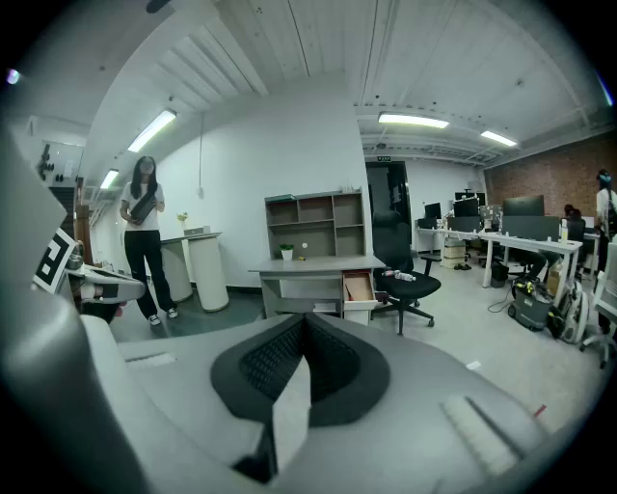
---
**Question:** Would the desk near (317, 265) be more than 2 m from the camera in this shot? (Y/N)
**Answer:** N

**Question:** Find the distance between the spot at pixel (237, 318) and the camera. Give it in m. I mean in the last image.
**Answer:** 1.17

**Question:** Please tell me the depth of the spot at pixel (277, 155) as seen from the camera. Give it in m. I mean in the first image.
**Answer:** 1.37

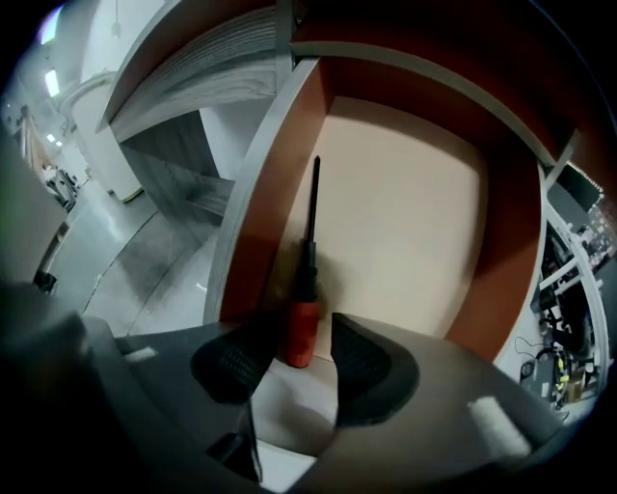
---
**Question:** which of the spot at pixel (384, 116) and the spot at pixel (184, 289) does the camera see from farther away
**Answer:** spot at pixel (184, 289)

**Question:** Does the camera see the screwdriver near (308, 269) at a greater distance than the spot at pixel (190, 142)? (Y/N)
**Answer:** N

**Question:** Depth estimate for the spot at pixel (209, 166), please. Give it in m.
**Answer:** 0.60

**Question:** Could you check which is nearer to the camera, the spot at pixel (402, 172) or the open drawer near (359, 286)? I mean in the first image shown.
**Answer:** open drawer near (359, 286)

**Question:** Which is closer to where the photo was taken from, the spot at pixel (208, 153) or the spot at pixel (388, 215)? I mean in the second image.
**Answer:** spot at pixel (388, 215)

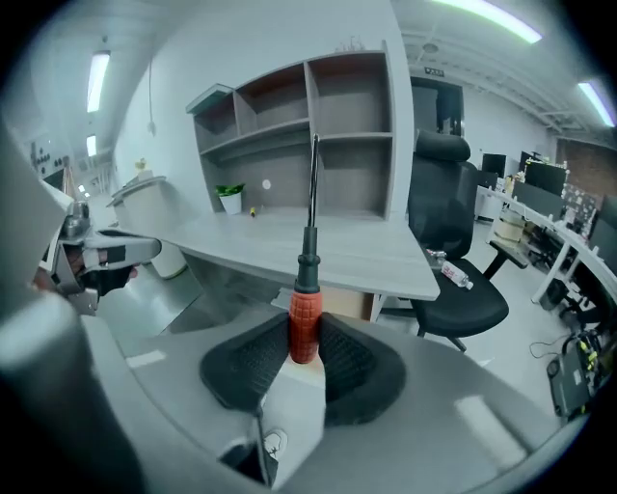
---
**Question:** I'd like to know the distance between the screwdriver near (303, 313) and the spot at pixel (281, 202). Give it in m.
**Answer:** 0.68

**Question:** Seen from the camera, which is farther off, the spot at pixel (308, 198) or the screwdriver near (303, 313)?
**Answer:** spot at pixel (308, 198)

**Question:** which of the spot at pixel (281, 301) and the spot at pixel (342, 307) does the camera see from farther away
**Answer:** spot at pixel (281, 301)

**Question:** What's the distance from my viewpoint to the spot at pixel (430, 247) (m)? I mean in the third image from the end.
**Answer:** 3.37

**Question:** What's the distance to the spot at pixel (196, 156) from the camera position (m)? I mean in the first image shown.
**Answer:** 1.56

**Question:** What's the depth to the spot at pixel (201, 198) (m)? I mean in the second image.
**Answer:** 0.54

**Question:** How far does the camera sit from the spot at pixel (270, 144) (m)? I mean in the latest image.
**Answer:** 0.58

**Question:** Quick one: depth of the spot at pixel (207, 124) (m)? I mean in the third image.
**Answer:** 0.58

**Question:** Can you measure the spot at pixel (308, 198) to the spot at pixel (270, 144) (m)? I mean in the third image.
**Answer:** 0.31

